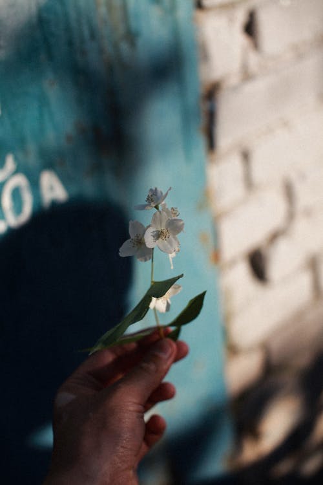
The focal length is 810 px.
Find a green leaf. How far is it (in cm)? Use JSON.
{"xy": [134, 314], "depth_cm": 80.8}
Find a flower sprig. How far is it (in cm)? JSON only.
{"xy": [157, 289], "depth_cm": 80.8}
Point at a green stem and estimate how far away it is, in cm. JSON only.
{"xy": [154, 309], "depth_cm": 90.5}
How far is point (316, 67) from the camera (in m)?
1.176
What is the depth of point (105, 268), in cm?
103.2
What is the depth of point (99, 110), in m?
0.968
